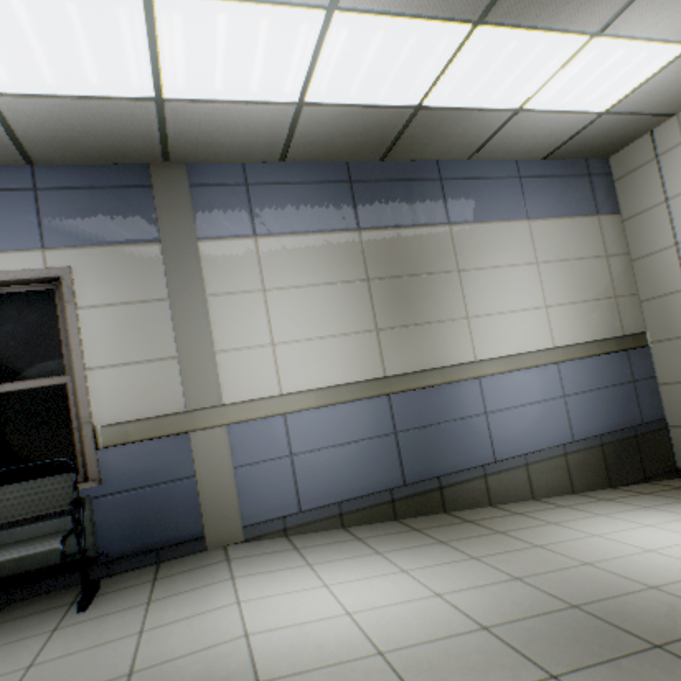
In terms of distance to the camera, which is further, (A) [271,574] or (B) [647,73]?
(B) [647,73]

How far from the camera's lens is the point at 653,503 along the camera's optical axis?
14.9 feet

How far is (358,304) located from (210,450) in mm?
1867

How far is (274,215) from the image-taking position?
500 centimetres

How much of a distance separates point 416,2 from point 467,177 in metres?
2.60

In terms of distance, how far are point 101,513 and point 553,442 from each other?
426 centimetres

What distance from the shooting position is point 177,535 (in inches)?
173

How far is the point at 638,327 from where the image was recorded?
5.92 m

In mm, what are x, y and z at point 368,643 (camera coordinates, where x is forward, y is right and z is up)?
(2310, 133, -1339)

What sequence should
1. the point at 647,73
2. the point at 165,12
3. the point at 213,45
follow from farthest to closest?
the point at 647,73
the point at 213,45
the point at 165,12

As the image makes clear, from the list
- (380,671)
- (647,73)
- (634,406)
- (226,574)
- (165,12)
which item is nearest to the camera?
(380,671)

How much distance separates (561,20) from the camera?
11.5 feet

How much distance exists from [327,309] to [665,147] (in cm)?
406

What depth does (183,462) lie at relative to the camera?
449 cm

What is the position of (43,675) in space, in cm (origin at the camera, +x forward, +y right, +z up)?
(262, -137, -157)

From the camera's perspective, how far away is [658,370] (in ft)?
19.1

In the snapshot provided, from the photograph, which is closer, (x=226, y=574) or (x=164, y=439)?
(x=226, y=574)

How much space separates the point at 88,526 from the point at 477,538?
2917 mm

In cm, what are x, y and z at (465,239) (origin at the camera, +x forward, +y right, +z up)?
(548, 134, 106)

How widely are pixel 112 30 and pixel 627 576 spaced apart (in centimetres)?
422

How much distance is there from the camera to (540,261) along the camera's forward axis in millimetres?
5687

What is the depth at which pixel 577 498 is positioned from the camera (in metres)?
5.06

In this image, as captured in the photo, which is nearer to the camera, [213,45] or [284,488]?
[213,45]
